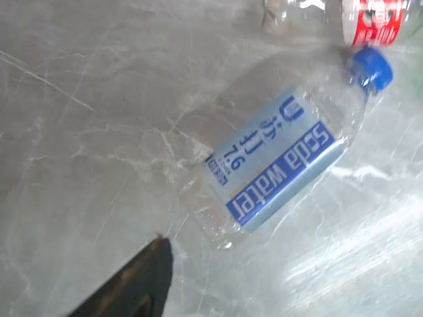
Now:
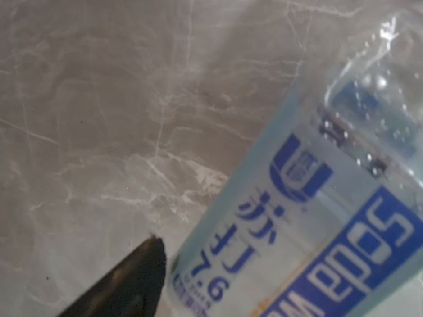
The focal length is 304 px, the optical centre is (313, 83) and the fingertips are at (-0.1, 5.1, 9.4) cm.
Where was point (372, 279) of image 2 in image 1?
[310, 158]
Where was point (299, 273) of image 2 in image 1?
[280, 154]
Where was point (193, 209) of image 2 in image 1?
[180, 173]
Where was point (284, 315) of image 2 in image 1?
[267, 177]
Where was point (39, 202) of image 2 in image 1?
[42, 154]
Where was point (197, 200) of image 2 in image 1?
[187, 166]
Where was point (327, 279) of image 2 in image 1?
[292, 158]
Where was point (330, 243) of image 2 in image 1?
[296, 141]
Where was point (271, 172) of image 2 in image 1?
[280, 109]
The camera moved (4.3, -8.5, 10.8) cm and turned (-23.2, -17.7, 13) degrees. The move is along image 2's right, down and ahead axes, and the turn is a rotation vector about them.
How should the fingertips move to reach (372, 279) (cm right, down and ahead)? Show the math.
Match in image 1: (310, 158)
Lens distortion: small
Corrected for the turn = (310, 158) rotated by (23.2, 17.7, -13) degrees = (410, 21)
Parallax in y = 21 - 279 = -258 px
Pixels from centre = 21 - 83 = -62 px
Depth = (focal length * move down - pixels from centre * move ahead) / parallax = (304 * (-8.5) - (-62) * 10.8) / (-258) = (-2584 - (-669.6)) / (-258) = -1914.4 / (-258) = 7.4 cm
Right of the camera ≈ 1.4 cm
Down from the camera ≈ 4.5 cm
Offset = (right, down, depth) - fingertips = (1.4, 4.5, 7.4) - (-0.1, 5.1, 9.4) = (1.5, -0.6, -2.0) cm
Would closing now pinch that exact spot? maybe
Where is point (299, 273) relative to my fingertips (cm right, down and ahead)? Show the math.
Match in image 1: (280, 154)
Lens distortion: small
Corrected for the turn = (280, 154) rotated by (23.2, 17.7, -13) degrees = (378, 24)
Parallax in y = 24 - 273 = -249 px
Pixels from centre = 24 - 83 = -59 px
Depth = (focal length * move down - pixels from centre * move ahead) / parallax = (304 * (-8.5) - (-59) * 10.8) / (-249) = (-2584 - (-637.2)) / (-249) = -1946.8 / (-249) = 7.8 cm
Right of the camera ≈ -0.4 cm
Down from the camera ≈ 4.6 cm
Offset = (right, down, depth) - fingertips = (-0.4, 4.6, 7.8) - (-0.1, 5.1, 9.4) = (-0.3, -0.5, -1.6) cm
Would closing now pinch that exact spot? maybe
